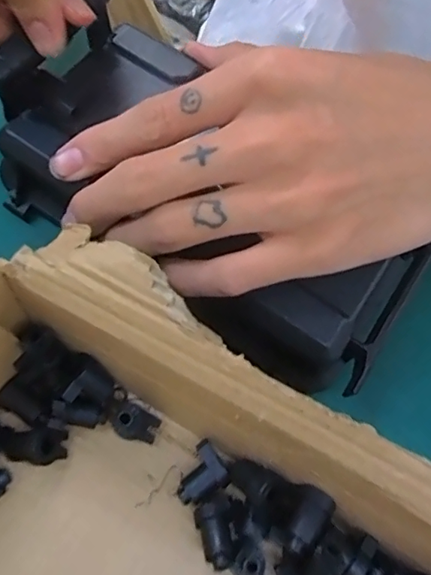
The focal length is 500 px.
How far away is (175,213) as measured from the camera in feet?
0.55

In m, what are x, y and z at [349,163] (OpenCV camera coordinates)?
(0.044, -0.041, 0.163)

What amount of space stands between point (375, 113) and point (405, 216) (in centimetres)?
3.7

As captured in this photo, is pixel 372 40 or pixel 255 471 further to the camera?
pixel 372 40

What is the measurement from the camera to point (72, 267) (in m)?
0.16

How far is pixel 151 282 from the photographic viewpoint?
5.99 inches

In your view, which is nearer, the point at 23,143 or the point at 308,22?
the point at 23,143

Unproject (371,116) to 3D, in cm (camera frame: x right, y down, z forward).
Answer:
(5.2, -5.7, 16.4)

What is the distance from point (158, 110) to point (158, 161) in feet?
0.07

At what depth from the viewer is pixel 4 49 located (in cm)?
18.7

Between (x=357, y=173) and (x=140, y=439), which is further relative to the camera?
(x=140, y=439)

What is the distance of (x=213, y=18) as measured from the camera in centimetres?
39.6

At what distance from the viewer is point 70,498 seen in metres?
0.19

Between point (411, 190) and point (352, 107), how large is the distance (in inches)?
1.39

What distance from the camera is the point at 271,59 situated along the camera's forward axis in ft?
0.52

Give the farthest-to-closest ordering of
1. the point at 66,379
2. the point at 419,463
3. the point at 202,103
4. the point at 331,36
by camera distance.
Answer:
the point at 331,36 → the point at 66,379 → the point at 202,103 → the point at 419,463

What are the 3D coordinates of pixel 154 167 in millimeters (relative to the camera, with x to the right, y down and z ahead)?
(-20, -39, 162)

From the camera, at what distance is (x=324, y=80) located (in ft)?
0.53

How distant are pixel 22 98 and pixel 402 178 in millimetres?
152

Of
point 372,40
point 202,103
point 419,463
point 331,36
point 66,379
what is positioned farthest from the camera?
point 331,36

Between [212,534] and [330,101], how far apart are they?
150 mm

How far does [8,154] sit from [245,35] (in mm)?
249

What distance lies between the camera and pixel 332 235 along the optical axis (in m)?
0.17
